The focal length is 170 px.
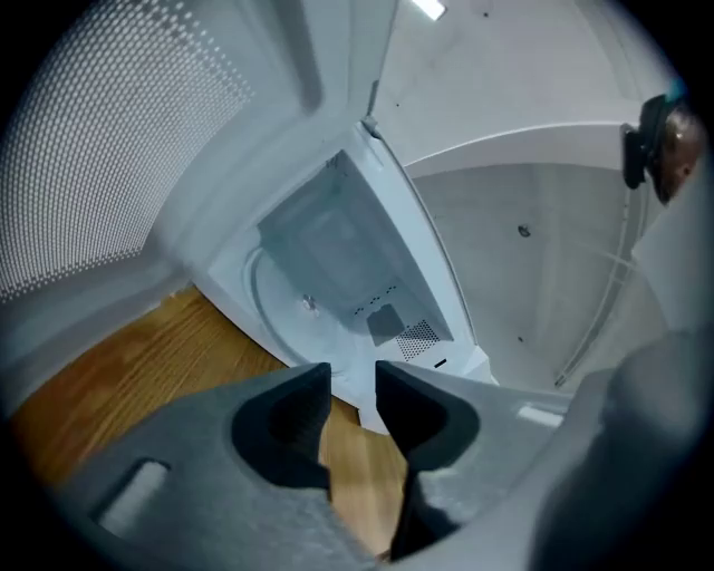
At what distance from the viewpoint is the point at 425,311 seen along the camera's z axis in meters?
0.307

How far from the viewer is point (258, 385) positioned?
68 millimetres

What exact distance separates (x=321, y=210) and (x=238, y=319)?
0.283m

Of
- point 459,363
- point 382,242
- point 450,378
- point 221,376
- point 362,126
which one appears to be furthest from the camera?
point 382,242

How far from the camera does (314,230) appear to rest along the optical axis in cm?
36.8

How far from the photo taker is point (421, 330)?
0.927ft

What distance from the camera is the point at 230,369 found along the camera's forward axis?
0.470 ft

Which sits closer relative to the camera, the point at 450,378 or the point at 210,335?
the point at 450,378

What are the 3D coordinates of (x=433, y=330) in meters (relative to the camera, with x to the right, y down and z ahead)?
(0.131, 0.081, 0.265)

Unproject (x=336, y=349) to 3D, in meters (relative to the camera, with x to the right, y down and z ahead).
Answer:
(-0.036, 0.121, 0.292)

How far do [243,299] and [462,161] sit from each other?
1.887 metres

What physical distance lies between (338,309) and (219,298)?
28.0 centimetres

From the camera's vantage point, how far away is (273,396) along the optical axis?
0.061m

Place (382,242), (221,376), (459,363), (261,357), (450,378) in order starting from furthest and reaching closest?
(382,242)
(459,363)
(261,357)
(221,376)
(450,378)

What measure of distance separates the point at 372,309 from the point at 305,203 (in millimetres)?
290

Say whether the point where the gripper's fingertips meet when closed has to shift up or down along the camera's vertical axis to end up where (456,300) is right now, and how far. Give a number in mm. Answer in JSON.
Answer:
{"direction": "up", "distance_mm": 31}

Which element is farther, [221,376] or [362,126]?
[221,376]

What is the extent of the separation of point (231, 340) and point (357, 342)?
245mm

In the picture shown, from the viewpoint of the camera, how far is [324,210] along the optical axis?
1.155 feet

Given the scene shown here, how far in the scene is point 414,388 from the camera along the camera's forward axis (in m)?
0.070

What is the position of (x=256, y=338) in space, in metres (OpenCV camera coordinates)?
(-0.115, 0.064, 0.172)

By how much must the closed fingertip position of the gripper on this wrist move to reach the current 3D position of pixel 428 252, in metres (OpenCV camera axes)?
(0.065, -0.084, 0.051)

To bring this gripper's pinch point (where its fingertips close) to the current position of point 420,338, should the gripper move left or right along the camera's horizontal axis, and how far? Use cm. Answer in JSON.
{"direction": "right", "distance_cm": 10.1}

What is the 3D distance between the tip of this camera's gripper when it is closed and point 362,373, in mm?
204

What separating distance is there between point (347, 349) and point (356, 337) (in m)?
0.049

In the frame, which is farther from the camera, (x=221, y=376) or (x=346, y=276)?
(x=346, y=276)

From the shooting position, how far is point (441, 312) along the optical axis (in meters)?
0.200
